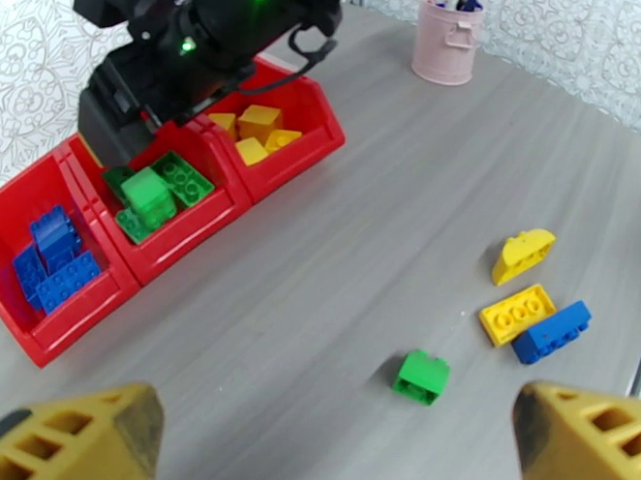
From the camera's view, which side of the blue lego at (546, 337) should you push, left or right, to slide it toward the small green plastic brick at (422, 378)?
Right.
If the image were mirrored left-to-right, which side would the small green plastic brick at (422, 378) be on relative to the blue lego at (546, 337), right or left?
Right.
